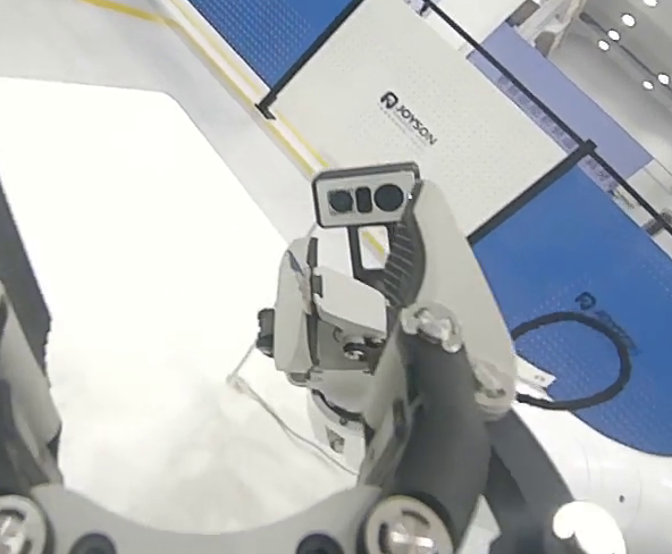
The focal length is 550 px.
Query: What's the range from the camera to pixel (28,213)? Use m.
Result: 0.406
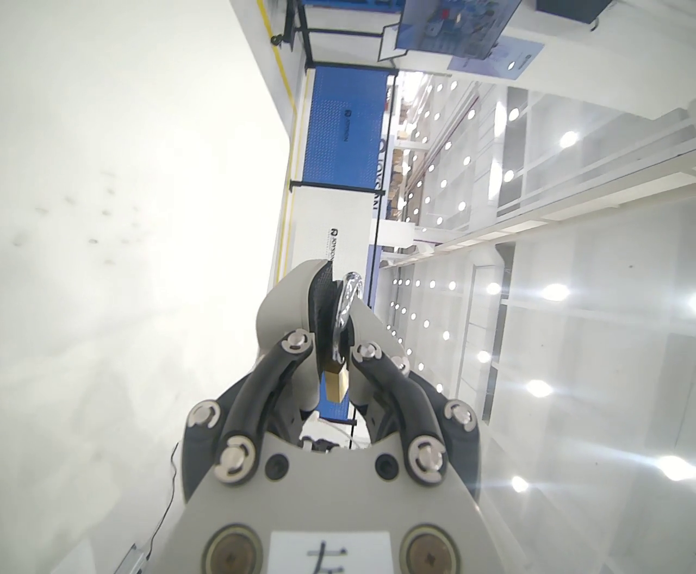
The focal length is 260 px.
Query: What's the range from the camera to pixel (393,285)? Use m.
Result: 10.592
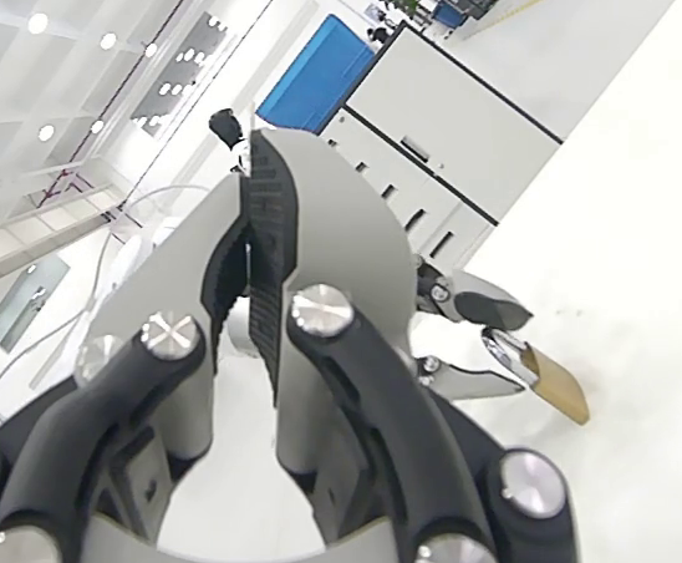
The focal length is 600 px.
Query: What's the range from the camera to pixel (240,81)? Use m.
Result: 5.961
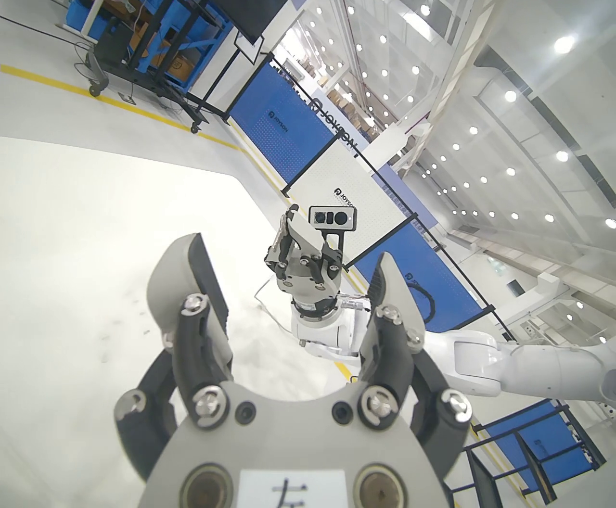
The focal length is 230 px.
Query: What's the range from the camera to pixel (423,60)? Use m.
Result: 4.009
